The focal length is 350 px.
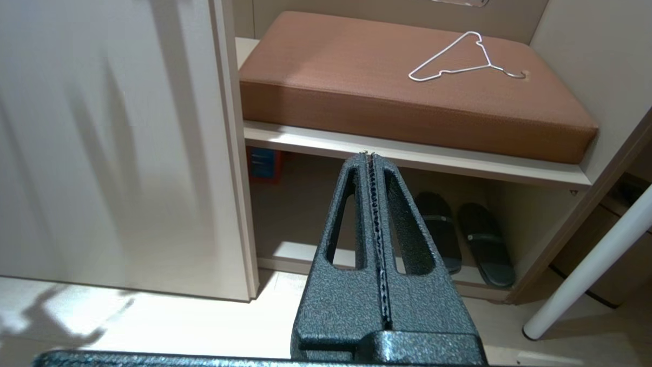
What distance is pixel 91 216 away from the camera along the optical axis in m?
0.705

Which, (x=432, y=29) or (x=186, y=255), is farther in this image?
(x=432, y=29)

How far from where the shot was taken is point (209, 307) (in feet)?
2.807

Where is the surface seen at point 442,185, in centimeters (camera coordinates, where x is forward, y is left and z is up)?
(114.4, -37.9, -0.6)

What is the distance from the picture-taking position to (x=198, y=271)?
2.619 feet

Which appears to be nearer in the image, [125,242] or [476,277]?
[125,242]

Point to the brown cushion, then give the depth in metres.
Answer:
(376, 90), 0.647 metres

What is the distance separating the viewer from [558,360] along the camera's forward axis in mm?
832

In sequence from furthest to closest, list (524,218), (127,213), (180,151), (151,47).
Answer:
(524,218) > (127,213) > (180,151) > (151,47)

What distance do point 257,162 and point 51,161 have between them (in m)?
0.536

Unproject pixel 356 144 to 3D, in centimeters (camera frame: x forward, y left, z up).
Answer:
(67.5, -5.6, 7.6)

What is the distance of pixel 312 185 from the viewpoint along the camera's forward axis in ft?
3.642

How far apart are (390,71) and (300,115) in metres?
0.207

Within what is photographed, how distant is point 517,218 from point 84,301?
109.0 centimetres

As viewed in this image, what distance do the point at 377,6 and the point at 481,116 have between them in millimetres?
505

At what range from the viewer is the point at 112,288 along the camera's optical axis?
0.875 meters

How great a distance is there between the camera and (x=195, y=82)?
0.495 metres

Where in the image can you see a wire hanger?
(462, 58)

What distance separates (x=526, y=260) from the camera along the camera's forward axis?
0.829 metres
